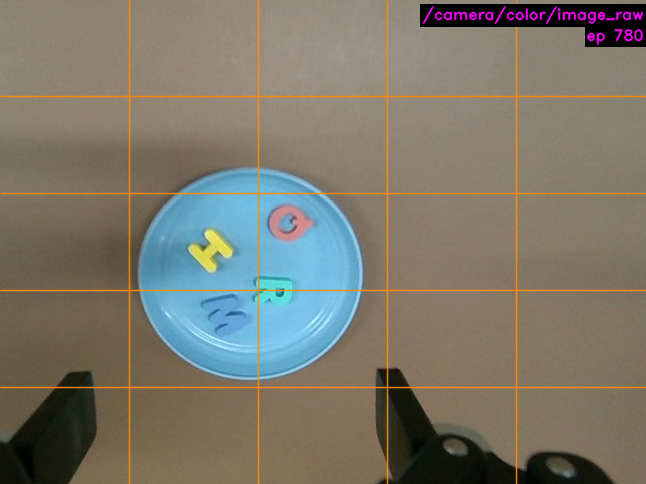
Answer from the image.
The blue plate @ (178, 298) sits 0.444 m from the camera.
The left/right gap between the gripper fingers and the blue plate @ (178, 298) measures 0.069 m left.
